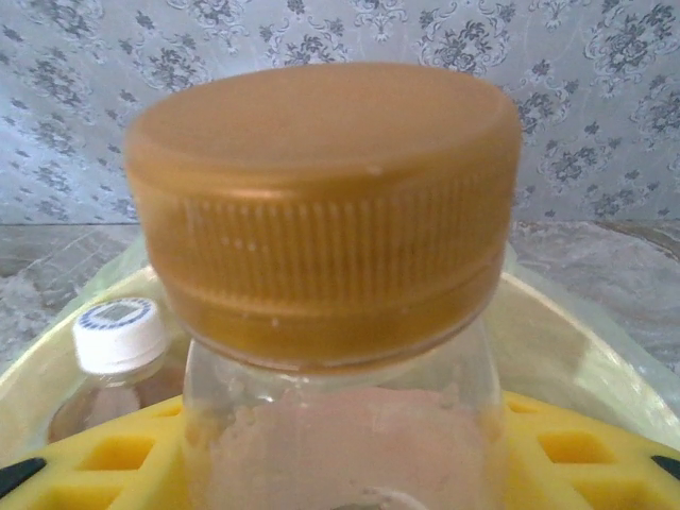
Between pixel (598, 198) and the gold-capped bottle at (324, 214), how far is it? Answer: Somewhere around 47.6 centimeters.
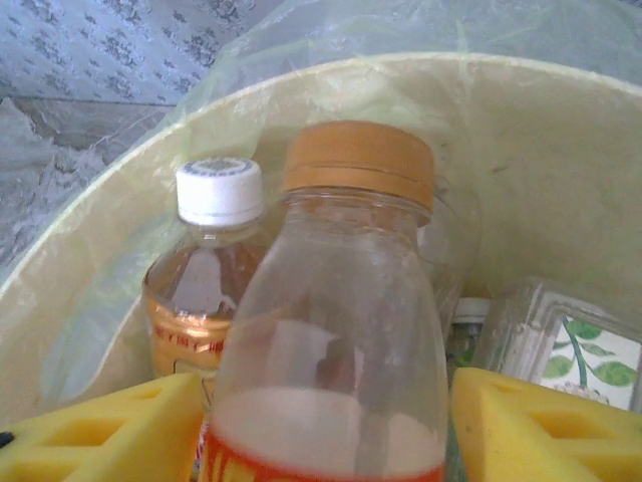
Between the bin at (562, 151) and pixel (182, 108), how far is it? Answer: Somewhere around 13.3 centimeters.
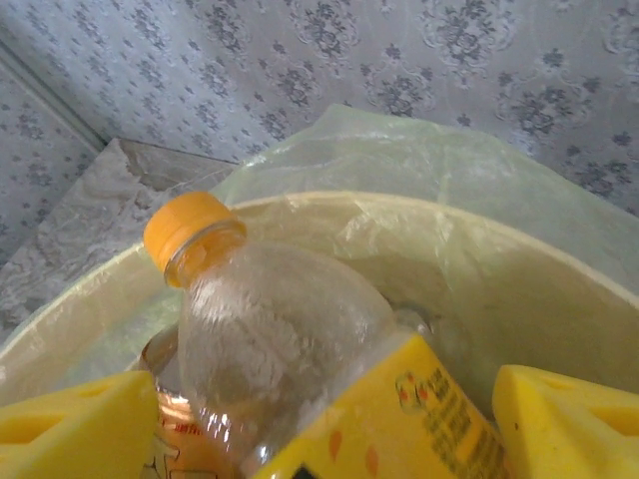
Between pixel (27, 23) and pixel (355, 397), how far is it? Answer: Somewhere around 71.6 centimeters.
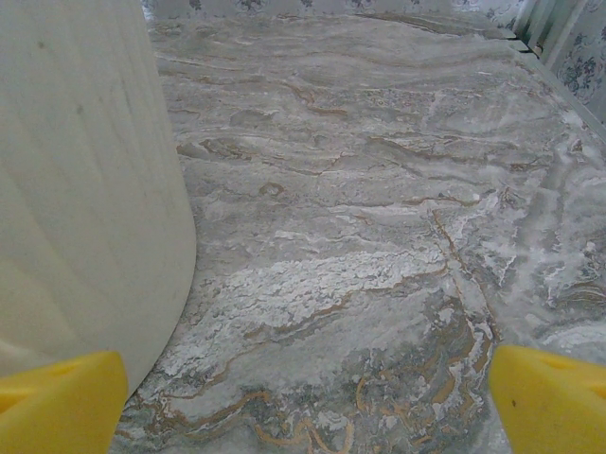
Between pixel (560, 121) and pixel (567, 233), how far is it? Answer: Somewhere around 11.5 centimeters.
